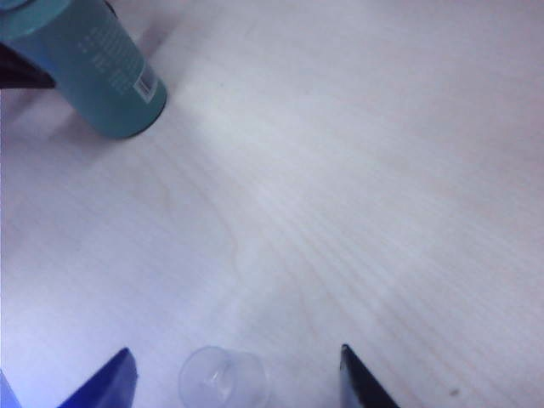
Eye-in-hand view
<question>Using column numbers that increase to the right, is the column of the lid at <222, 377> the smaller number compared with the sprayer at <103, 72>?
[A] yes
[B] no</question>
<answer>B</answer>
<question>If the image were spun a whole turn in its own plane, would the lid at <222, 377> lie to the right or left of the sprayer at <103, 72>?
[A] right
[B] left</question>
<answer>A</answer>
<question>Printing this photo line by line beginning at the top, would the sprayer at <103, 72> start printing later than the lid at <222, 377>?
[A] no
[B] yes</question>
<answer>A</answer>
